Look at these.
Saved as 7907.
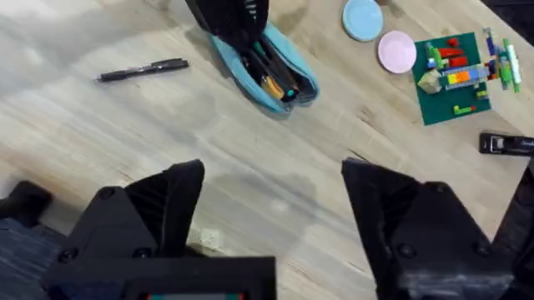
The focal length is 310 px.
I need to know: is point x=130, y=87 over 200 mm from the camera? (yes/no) yes
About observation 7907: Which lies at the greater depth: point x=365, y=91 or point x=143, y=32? point x=365, y=91
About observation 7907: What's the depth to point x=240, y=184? 503 mm
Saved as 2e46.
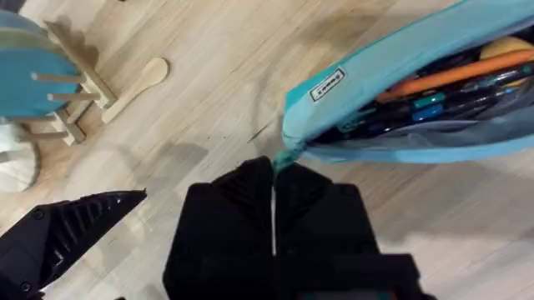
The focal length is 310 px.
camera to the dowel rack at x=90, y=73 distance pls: 353 mm
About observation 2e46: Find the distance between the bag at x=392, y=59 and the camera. 229 mm
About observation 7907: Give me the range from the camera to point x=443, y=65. 562 mm
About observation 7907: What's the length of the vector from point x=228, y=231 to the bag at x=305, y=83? 265 mm
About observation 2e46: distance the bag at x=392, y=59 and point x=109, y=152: 332 mm
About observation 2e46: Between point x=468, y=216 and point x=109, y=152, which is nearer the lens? point x=468, y=216
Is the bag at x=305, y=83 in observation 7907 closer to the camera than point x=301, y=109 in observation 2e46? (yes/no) no
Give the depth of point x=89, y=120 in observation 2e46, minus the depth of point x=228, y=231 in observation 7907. -121 mm
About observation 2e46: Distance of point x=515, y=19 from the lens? 213 mm
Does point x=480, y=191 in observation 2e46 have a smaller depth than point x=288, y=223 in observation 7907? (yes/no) yes
